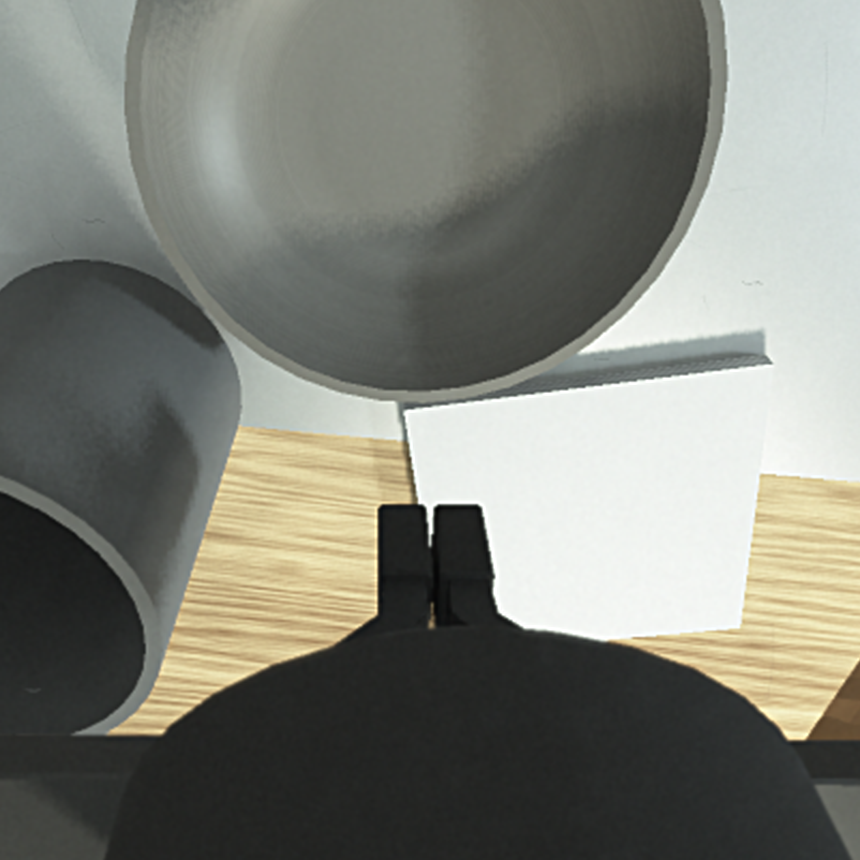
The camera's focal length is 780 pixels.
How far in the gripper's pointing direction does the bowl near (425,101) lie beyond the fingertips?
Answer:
Roughly 71 millimeters
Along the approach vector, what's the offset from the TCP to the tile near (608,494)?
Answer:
Roughly 66 millimeters
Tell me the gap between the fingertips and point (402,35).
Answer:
Roughly 103 millimeters
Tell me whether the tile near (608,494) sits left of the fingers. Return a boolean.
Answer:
False
